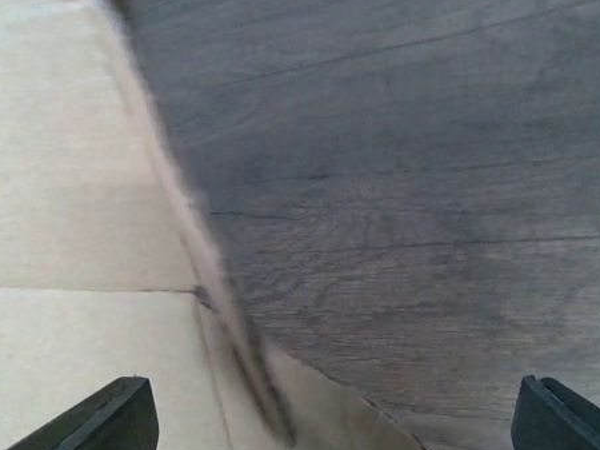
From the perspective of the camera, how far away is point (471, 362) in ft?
0.784

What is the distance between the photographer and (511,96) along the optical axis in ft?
0.866

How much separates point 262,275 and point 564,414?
0.231 metres

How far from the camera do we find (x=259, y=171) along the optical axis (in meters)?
0.317

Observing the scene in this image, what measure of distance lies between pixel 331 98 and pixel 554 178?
0.438ft

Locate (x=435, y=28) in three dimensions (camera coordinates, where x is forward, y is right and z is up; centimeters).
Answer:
(29.2, 7.8, 11.2)

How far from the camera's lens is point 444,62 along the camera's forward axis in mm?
285

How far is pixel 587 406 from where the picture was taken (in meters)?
0.076

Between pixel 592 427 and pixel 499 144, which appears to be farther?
pixel 499 144

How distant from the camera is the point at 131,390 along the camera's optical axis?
0.087m

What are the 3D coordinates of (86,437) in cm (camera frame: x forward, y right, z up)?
(7.1, -2.9, -2.9)

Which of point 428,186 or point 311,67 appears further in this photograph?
point 311,67

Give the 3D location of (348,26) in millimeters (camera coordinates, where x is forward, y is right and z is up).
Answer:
(318, 30, 123)

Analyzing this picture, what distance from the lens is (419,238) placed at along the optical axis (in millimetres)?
265

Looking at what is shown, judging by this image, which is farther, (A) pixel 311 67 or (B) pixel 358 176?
(A) pixel 311 67

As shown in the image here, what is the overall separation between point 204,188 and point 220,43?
0.346 feet

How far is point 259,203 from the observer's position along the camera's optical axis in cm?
31.0

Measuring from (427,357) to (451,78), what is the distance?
149mm

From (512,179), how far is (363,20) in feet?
0.450

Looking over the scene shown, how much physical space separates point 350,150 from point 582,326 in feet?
0.487

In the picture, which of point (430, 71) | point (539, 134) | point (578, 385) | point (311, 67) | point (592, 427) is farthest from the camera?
point (311, 67)

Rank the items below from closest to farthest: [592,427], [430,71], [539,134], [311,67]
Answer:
[592,427]
[539,134]
[430,71]
[311,67]

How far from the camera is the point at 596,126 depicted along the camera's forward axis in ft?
0.796
